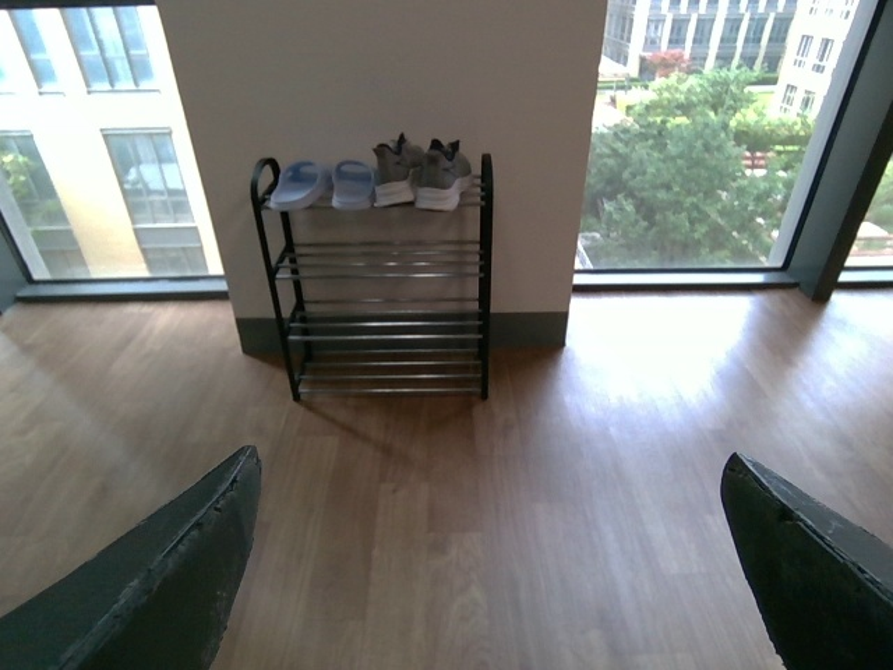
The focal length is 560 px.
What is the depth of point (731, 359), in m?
1.440
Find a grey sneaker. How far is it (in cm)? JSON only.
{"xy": [398, 157], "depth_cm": 111.5}
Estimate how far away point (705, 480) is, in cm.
109.0
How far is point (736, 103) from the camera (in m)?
1.532
